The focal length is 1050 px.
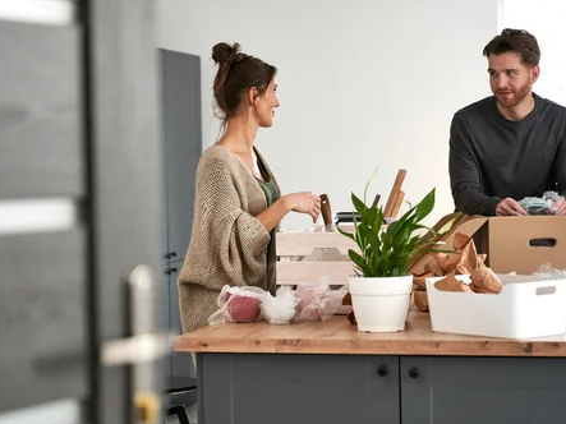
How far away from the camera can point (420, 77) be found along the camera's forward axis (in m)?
6.53

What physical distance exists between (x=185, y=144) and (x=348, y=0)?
4.56 feet

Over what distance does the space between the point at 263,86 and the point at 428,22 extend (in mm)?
3103

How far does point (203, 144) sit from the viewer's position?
6807mm

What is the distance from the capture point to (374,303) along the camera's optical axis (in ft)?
8.90

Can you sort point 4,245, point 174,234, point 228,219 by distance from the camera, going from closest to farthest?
1. point 4,245
2. point 228,219
3. point 174,234

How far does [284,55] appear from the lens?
668cm

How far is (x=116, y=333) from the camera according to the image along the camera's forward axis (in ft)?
4.60

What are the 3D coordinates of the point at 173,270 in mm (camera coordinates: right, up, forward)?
(-643, -340, 6107)

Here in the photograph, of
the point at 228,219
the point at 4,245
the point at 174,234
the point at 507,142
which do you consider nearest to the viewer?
the point at 4,245

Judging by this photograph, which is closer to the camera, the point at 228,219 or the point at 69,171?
the point at 69,171

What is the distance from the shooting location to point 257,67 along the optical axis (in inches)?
144

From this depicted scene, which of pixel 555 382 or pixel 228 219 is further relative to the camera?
pixel 228 219

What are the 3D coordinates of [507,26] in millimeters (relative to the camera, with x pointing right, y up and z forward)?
(1399, 1157, 6564)

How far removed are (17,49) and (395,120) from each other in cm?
537

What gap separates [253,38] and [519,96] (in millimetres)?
2839

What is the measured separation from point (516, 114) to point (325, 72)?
8.38 feet

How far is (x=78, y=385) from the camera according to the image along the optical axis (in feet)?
4.46

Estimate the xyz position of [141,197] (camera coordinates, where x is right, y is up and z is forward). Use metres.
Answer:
(-0.20, 0.02, 1.46)

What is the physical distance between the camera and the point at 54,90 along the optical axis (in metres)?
1.35

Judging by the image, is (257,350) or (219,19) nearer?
(257,350)

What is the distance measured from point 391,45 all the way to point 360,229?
3972mm

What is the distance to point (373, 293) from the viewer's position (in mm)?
2706
